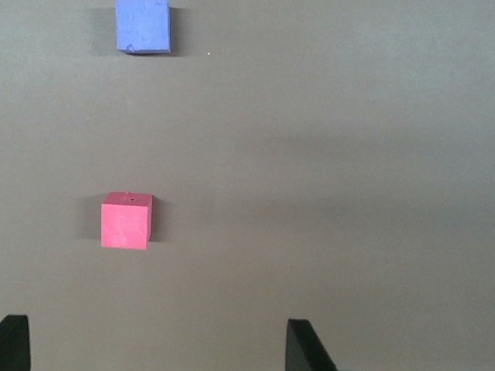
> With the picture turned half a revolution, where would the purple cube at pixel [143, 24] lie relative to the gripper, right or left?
right
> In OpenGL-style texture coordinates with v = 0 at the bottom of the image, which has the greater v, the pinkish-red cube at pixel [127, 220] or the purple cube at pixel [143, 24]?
the purple cube
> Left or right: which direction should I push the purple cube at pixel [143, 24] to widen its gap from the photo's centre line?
left
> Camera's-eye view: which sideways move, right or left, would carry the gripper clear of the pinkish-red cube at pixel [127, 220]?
right
